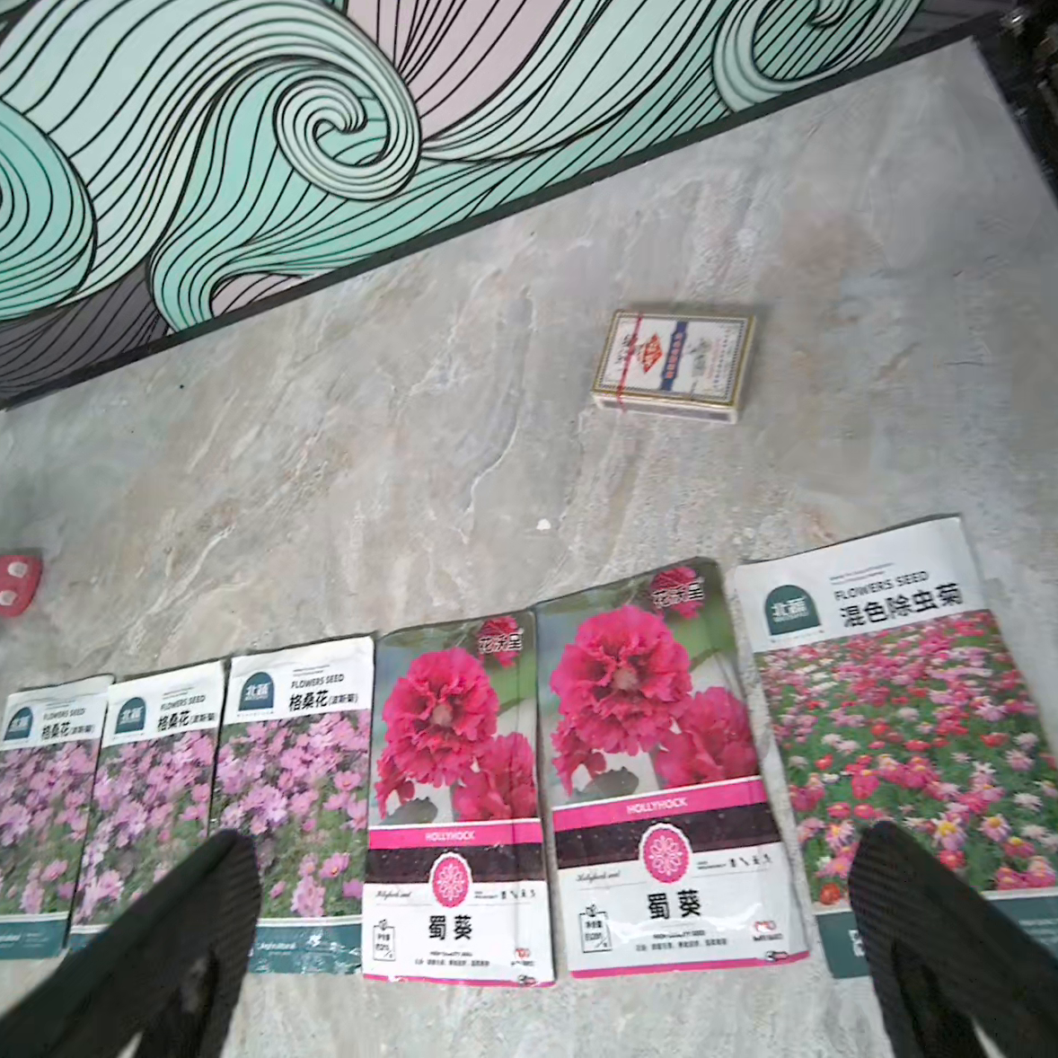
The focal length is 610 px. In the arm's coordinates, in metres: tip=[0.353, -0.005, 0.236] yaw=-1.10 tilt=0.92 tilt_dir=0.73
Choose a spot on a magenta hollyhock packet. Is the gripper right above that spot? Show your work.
Magenta hollyhock packet: pixel (676, 865)
Going straight down, the gripper lands at: (690, 819)
Error right in the image ≈ -0.009 m
Error up in the image ≈ -0.019 m
Image right, in the arm's axes = (cos(yaw), sin(yaw)) = (cos(-1.10), sin(-1.10)) = (0.454, -0.891)
Image up, in the arm's axes = (-sin(yaw), cos(yaw)) = (0.891, 0.454)
Move = error right × image right + error up × image up = -0.009 × (0.454, -0.891) + (-0.019) × (0.891, 0.454) = (-0.021, -0.001) m
New position = tip + move = (0.353, -0.005) + (-0.021, -0.001) = (0.332, -0.006) m
Distance to move = √((-0.021)² + (-0.001)²) = 0.021 m
Lined up (within 0.02 m)? 0.021 ≥ 0.02, so no
